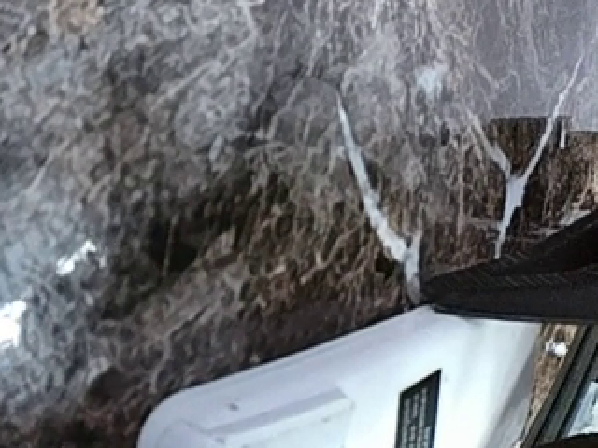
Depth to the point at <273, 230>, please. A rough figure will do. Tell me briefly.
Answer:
It's about 11 cm away.
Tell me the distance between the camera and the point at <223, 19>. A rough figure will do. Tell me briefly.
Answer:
The camera is 9 cm from the point at <223, 19>.
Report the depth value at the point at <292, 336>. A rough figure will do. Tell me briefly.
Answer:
Its depth is about 11 cm.
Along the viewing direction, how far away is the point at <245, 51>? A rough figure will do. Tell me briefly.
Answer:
About 10 cm from the camera.
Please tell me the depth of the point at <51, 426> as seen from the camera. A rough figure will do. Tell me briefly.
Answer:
8 cm, roughly.
